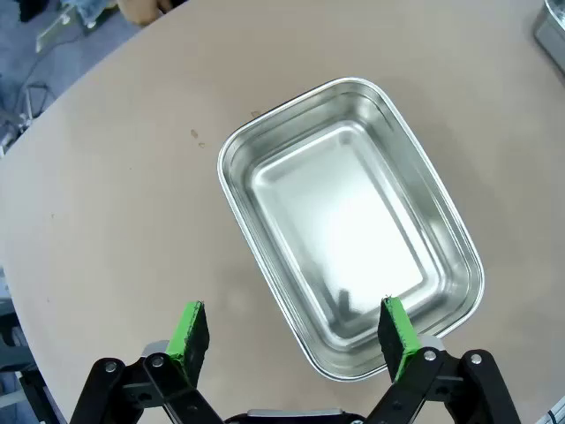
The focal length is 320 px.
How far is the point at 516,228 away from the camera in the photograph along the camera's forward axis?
221 mm

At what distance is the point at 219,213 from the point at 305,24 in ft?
0.645

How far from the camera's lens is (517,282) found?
0.216 m

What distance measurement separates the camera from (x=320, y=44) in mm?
265

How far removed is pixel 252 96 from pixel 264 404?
0.263 meters

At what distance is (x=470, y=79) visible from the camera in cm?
24.1

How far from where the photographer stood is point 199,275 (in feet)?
0.838

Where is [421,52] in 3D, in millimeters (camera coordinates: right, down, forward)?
(128, -152, 250)

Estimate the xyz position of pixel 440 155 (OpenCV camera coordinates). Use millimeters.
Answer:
(130, -51, 238)

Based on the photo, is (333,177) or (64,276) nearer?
(333,177)

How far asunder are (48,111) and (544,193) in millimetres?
546

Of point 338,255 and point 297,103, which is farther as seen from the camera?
point 338,255

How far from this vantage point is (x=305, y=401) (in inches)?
9.10

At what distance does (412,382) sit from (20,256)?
41.0 centimetres

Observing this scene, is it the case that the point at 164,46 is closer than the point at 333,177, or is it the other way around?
the point at 333,177

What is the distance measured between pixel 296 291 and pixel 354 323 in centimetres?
5.2

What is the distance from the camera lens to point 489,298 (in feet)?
0.718

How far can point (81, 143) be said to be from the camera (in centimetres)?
29.2

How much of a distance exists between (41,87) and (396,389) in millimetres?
2122

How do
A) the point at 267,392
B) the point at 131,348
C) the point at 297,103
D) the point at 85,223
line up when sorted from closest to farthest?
the point at 297,103
the point at 267,392
the point at 131,348
the point at 85,223

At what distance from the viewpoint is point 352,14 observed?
26.4 cm

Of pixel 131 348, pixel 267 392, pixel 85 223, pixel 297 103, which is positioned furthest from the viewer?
pixel 85 223

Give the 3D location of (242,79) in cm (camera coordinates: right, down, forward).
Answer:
(-3.6, -12.4, 27.1)
